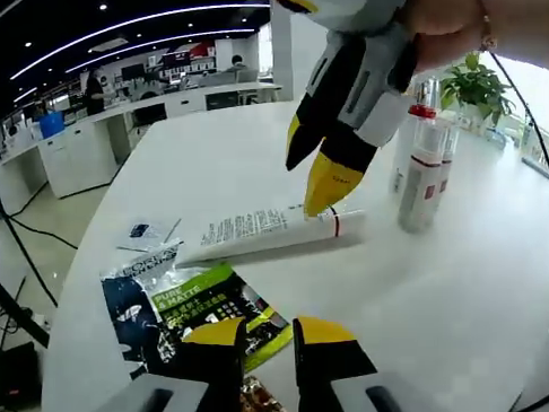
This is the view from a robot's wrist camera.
Give me the depth of the surface at [127, 82]. No need to be exact. -> Roughly 3.7 meters
What distance is the surface at [83, 136] from the camera at? No need to be exact. -> Roughly 1.7 meters
What's the distance between the surface at [83, 136] and the surface at [62, 237]? No need to be exact. -> Roughly 1.0 meters
camera to the surface at [175, 203] distance pls
No need to be exact. -> Roughly 0.3 meters
Work out whether the surface at [62, 237] or the surface at [131, 40] is the more distant one. -> The surface at [131, 40]
For this image, determine the depth of the surface at [310, 25]. No need to be exact. -> Roughly 2.1 meters
Estimate the true distance between the surface at [127, 82] and the surface at [131, 40]. No need to be exact. -> Roughly 1.0 meters
How far from the surface at [381, 136] is the surface at [175, 203]? No need to be exact. -> Roughly 0.3 meters
